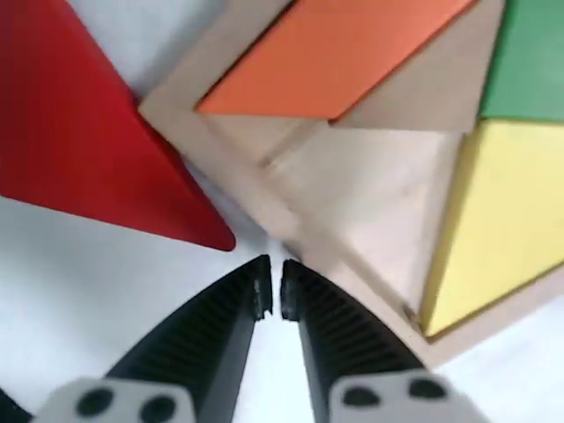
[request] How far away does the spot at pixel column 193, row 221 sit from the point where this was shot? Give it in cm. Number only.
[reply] 11.4
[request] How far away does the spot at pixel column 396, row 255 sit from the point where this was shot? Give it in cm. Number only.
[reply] 12.1
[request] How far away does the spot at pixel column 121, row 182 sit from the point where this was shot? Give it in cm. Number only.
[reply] 10.9
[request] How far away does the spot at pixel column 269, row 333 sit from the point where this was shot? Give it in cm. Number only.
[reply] 14.0
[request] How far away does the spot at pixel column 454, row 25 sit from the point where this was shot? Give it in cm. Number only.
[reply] 8.3
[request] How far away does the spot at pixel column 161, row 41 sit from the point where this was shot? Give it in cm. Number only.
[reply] 9.7
